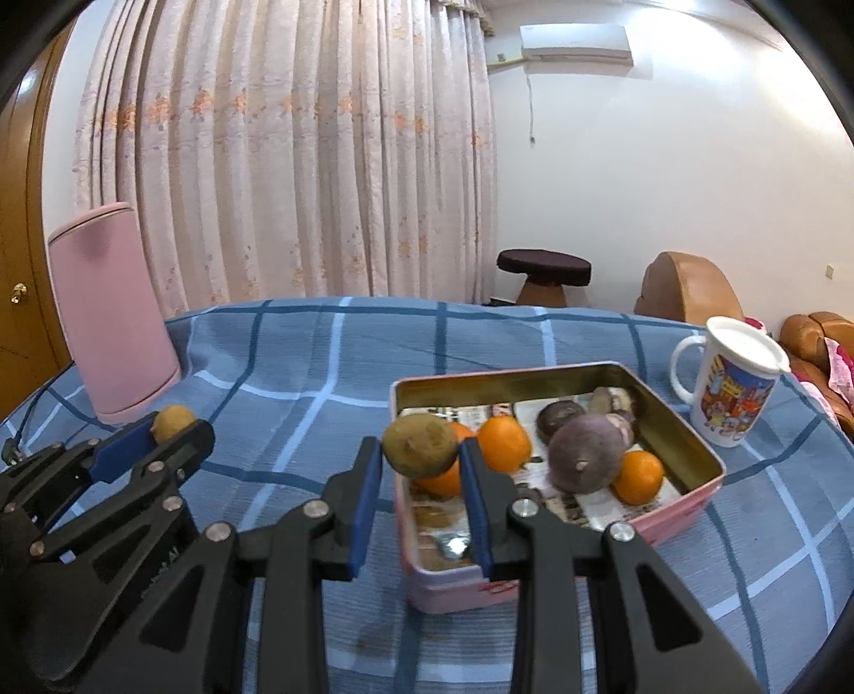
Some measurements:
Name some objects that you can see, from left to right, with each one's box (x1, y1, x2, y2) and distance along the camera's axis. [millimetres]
orange fruit: [413, 422, 476, 498]; 185 mm
orange fruit: [477, 415, 532, 474]; 199 mm
dark round stool: [496, 249, 591, 307]; 1798 mm
orange fruit: [612, 451, 665, 506]; 162 mm

